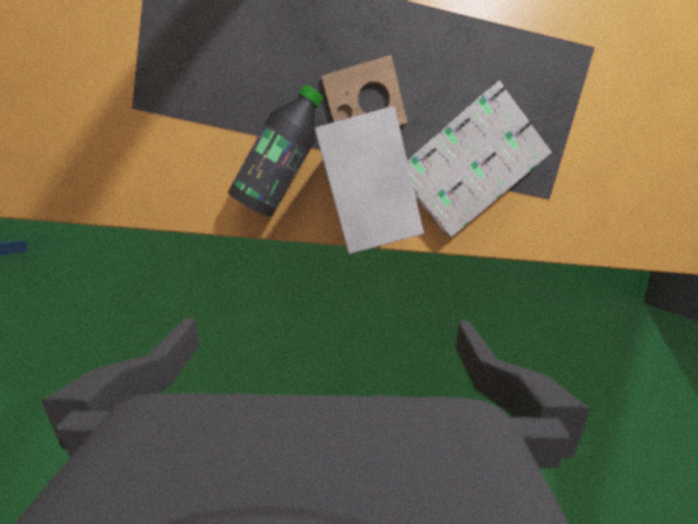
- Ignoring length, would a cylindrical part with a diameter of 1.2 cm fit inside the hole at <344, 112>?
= Yes
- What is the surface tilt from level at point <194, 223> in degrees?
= 0
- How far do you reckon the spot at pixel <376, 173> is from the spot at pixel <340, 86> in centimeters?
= 22.0
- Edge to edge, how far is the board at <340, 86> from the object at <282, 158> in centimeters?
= 1.5
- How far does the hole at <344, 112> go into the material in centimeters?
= 1.0
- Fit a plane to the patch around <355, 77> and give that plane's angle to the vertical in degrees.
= 90
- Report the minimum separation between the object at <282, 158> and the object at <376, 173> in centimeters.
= 1.6
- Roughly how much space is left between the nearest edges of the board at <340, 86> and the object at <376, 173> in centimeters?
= 1.1
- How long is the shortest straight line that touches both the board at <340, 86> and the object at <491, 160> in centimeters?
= 4.0
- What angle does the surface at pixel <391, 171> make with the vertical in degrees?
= 90
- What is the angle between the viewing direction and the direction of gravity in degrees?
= 10
